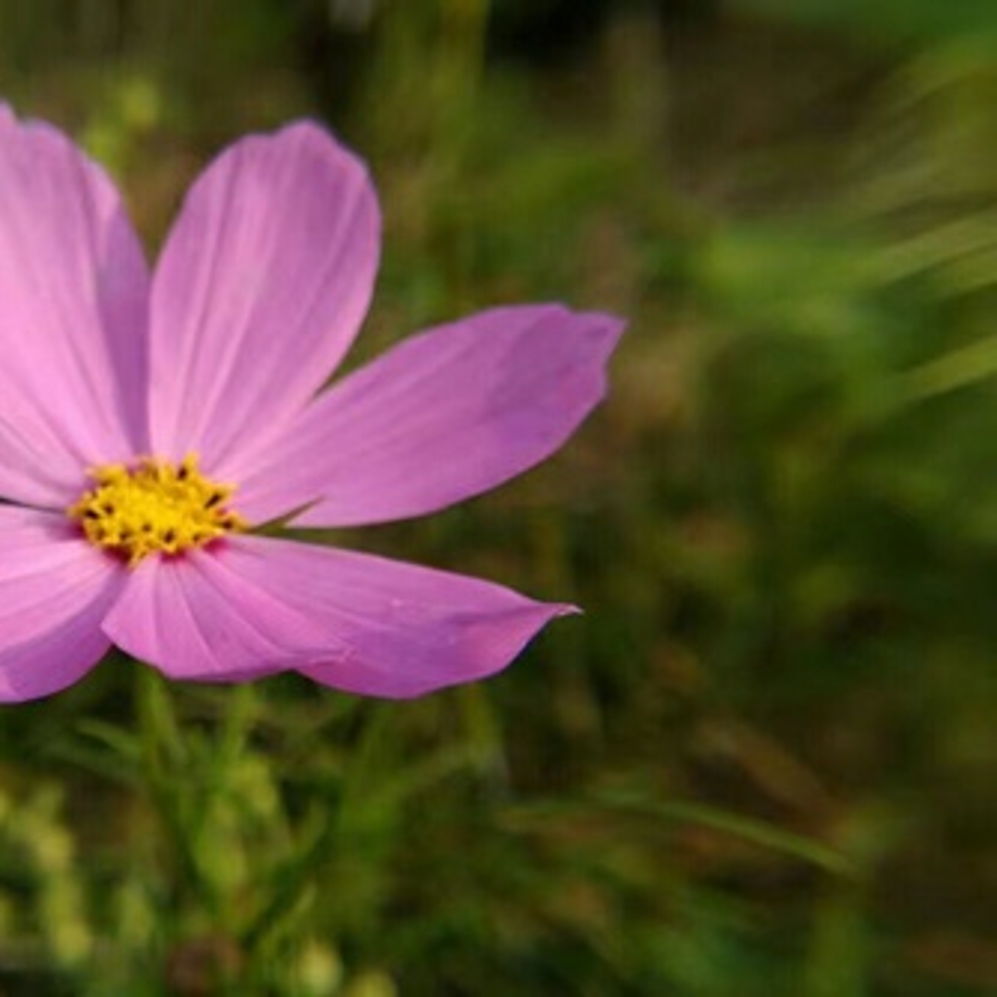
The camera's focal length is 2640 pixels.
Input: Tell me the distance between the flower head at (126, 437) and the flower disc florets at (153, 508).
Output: 0.6 inches
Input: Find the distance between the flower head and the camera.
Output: 8.4 inches
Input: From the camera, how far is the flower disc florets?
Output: 7.8 inches
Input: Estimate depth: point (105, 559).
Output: 7.8 inches
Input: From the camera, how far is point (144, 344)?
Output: 8.4 inches
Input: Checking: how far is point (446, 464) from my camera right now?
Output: 7.6 inches
